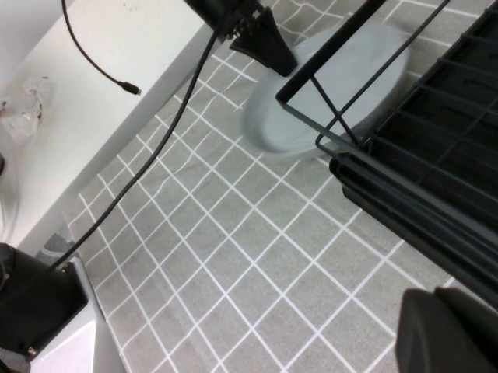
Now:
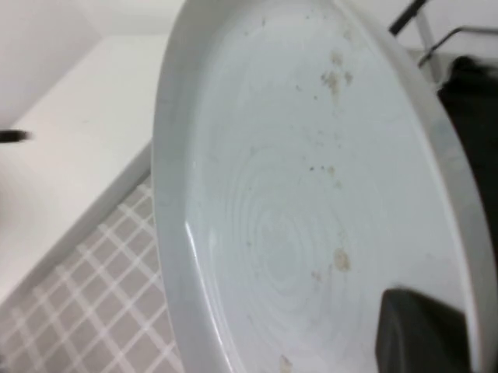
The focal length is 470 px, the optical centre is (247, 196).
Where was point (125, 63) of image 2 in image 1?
out of view
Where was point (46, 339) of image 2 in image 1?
[119, 226]
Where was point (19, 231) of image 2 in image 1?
[87, 125]
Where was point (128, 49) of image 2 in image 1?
out of view
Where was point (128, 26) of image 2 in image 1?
out of view
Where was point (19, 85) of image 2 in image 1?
out of view
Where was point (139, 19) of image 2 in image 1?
out of view
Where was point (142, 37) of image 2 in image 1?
out of view
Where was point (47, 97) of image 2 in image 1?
out of view
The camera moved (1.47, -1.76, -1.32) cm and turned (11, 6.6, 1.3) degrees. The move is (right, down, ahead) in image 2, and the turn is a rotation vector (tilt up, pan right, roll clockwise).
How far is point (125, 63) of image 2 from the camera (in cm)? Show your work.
Match in image 1: out of view, so can't triangulate
Depth by eye ≈ 92.8 cm
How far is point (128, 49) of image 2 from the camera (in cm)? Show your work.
Match in image 1: out of view, so can't triangulate
Depth by eye ≈ 96.4 cm
